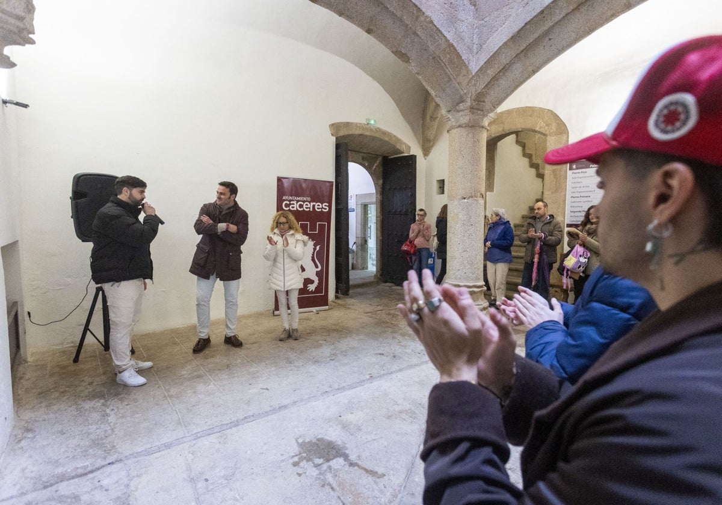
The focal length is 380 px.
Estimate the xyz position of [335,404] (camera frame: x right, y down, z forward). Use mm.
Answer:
(-180, 1071, 2676)

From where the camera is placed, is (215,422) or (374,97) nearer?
(215,422)

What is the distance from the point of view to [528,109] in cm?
563

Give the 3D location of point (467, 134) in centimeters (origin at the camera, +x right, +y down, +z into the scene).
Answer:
(118, -130, 418)

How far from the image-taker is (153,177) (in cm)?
430

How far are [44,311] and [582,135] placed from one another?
6499 millimetres

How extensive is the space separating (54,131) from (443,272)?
17.4 ft

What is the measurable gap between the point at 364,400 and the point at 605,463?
2.47 metres

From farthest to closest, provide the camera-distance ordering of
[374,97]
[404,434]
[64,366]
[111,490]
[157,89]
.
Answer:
1. [374,97]
2. [157,89]
3. [64,366]
4. [404,434]
5. [111,490]

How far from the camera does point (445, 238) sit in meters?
6.11

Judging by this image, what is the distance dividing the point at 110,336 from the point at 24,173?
77.8 inches

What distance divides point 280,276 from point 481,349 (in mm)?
3536

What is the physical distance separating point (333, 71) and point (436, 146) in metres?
2.41

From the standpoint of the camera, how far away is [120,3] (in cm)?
403

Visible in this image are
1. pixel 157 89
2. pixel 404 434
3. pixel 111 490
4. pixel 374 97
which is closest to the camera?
pixel 111 490

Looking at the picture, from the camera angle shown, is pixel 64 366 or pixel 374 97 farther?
pixel 374 97

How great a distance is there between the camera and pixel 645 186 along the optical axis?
20.2 inches

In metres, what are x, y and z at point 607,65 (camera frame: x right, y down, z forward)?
(3.10, -2.34, 4.76)

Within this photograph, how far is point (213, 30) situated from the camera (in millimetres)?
4629

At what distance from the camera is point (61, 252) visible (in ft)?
12.5

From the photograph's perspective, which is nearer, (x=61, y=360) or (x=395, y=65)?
(x=61, y=360)

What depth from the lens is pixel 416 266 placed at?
259 inches

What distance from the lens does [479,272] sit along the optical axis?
4.36 m
